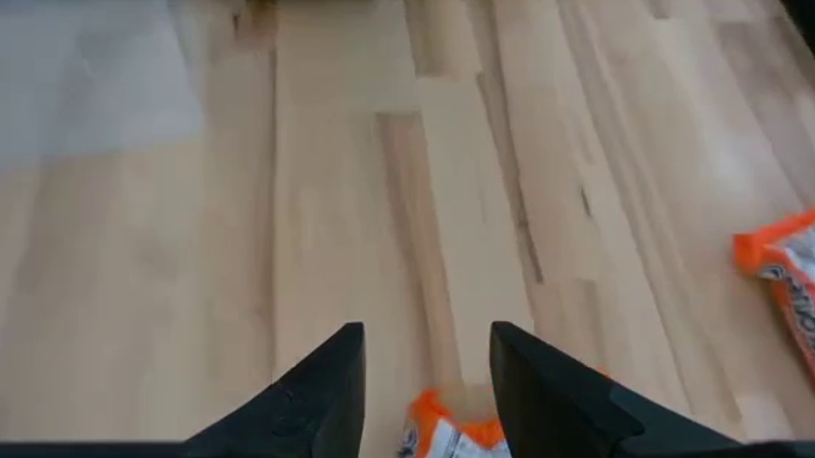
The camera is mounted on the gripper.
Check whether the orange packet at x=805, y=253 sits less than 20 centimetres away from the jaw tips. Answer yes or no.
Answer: No
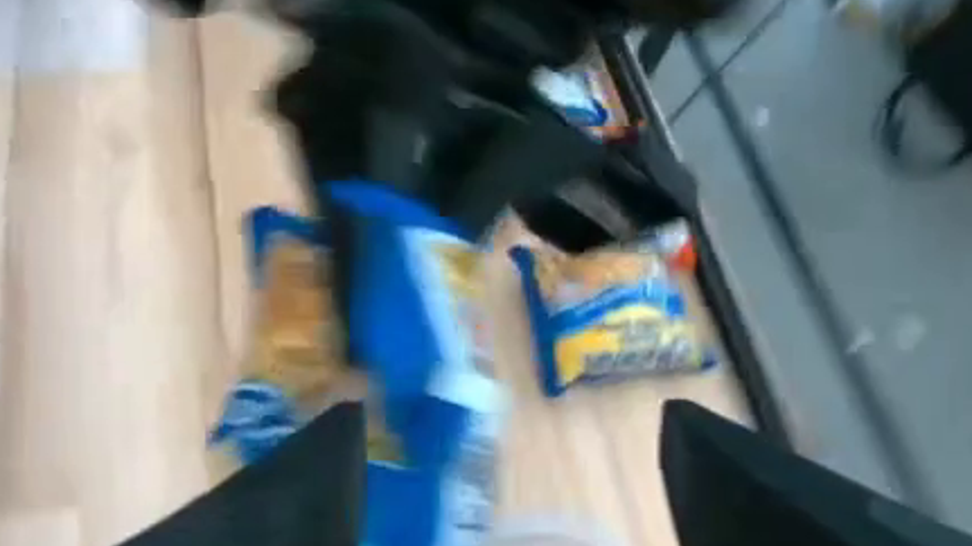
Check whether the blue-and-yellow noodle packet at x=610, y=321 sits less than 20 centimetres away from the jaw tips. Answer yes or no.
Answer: No
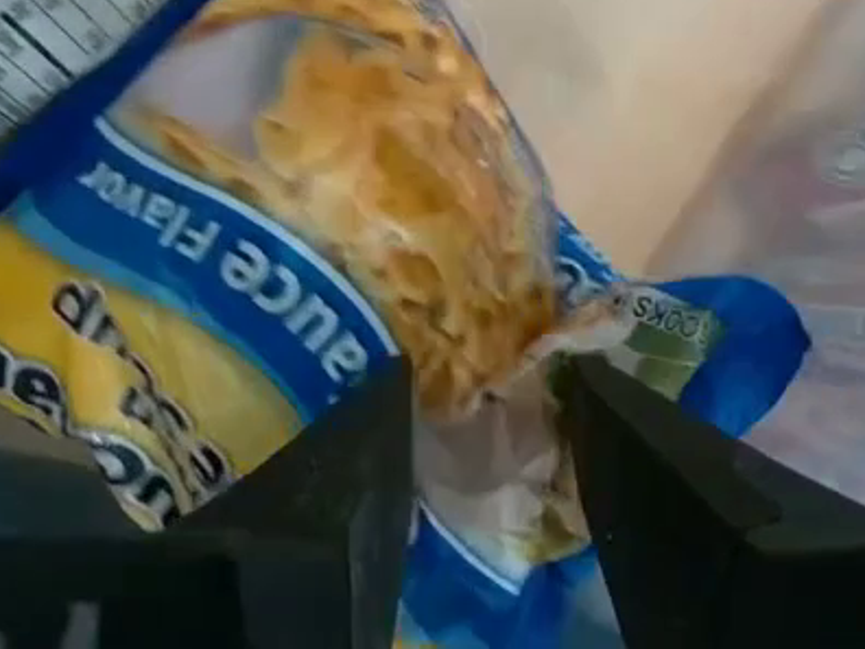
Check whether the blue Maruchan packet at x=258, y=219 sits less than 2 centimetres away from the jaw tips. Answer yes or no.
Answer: No
